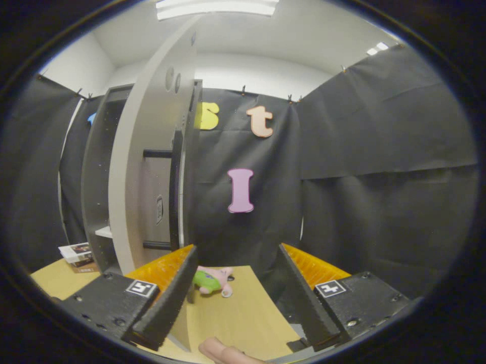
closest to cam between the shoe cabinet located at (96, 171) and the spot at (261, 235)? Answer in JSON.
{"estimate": "shoe cabinet located at (96, 171)"}
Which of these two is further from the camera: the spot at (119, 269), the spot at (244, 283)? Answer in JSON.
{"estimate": "spot at (244, 283)"}
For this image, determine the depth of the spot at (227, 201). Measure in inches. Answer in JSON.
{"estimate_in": 35}
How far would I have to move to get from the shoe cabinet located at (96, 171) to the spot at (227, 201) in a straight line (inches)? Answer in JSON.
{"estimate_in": 26}
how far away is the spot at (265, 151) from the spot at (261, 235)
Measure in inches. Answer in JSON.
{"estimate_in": 22}
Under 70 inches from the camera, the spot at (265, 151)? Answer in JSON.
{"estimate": true}
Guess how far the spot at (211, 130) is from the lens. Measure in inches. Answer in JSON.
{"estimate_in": 36}
